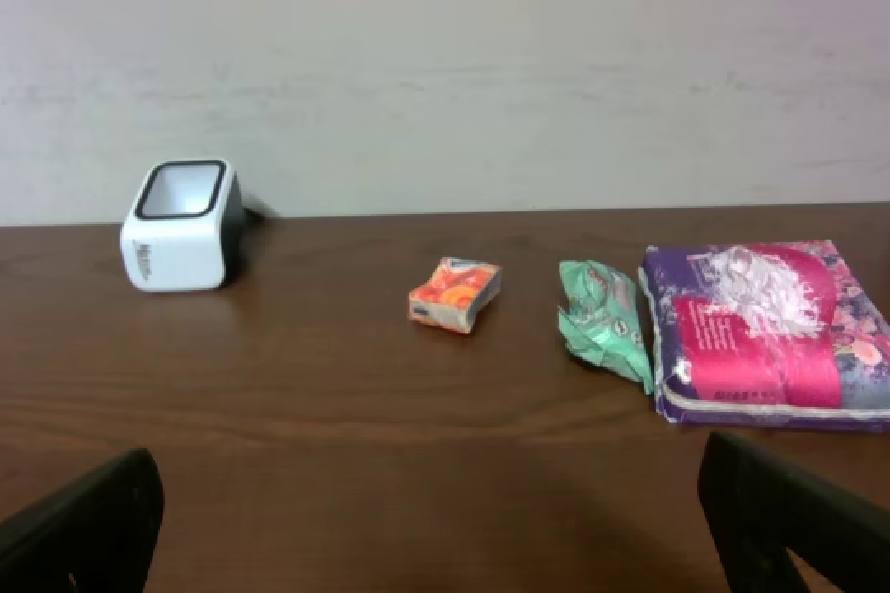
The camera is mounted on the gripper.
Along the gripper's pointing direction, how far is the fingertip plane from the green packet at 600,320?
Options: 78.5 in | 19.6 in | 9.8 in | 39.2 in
9.8 in
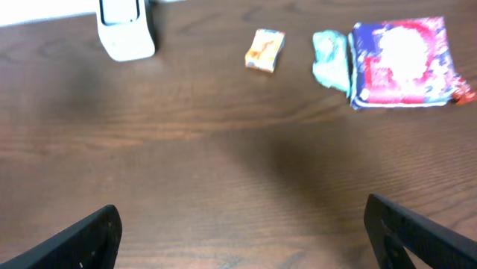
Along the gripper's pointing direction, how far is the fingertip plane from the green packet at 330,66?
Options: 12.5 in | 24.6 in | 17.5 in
12.5 in
